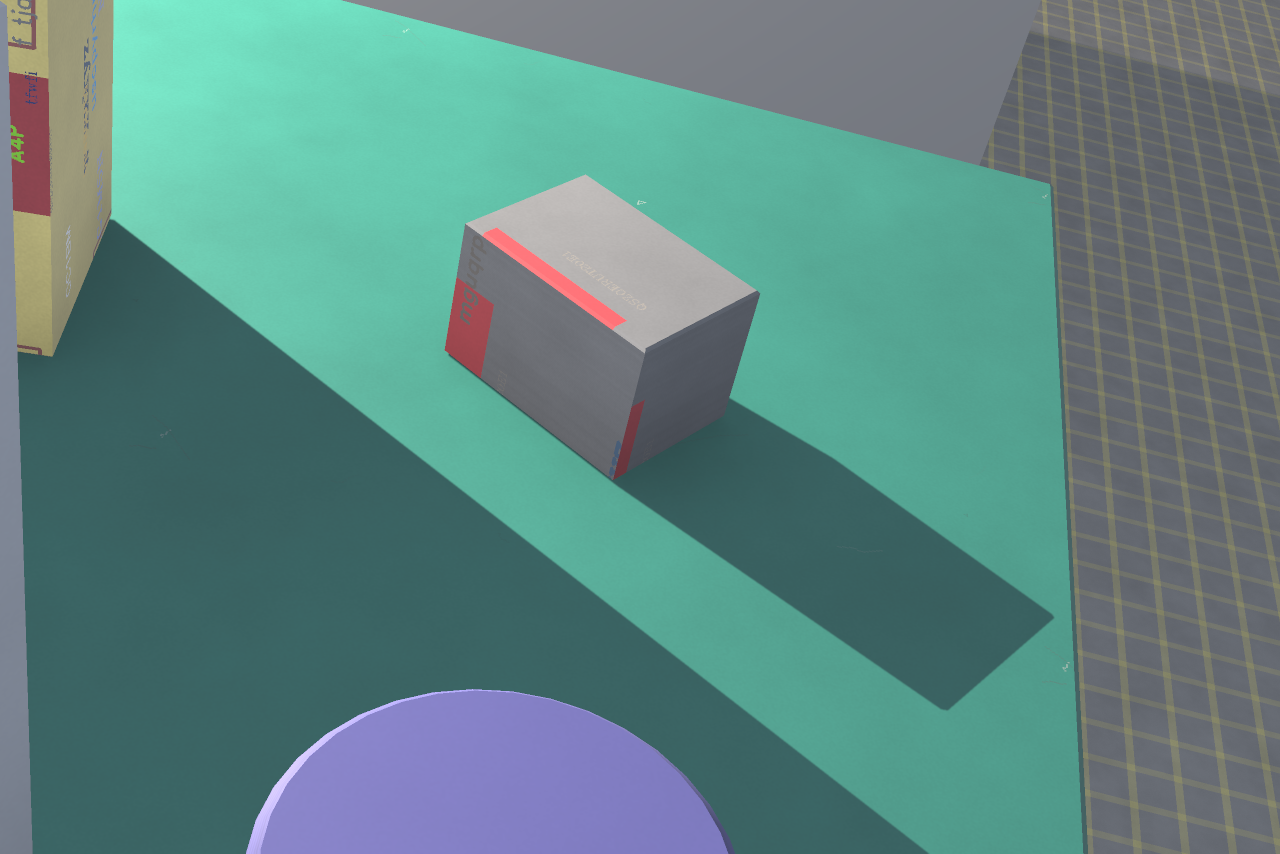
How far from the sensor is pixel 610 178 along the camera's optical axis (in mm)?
577

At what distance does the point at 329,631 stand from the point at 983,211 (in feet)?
0.995

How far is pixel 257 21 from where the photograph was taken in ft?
1.998

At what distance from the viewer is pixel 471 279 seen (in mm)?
470

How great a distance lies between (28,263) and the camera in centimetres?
43.7

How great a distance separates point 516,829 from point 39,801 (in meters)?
0.143

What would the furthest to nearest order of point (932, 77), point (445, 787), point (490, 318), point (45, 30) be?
point (932, 77), point (490, 318), point (45, 30), point (445, 787)

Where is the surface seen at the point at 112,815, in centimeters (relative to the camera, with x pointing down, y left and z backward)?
(7.8, 10.6, -35.6)

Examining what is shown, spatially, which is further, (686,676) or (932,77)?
(932,77)

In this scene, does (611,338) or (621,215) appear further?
(621,215)

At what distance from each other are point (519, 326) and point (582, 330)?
0.024 m

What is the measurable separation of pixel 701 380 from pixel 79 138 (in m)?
0.170

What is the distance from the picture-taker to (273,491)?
1.428 ft

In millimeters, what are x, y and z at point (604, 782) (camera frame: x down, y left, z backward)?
(53, 5, -266)

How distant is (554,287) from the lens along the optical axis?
449 mm

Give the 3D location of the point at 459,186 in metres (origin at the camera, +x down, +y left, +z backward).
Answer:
(-0.075, 0.057, -0.556)

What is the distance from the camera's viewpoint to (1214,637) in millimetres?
1733

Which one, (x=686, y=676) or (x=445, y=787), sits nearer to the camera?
(x=445, y=787)

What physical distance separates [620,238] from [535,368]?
0.136 ft

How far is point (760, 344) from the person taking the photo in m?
0.523

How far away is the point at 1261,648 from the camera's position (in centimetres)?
173.4

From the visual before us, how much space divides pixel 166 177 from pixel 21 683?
0.324m

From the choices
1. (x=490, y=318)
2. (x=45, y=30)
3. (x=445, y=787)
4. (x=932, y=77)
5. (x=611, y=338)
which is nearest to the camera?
(x=445, y=787)
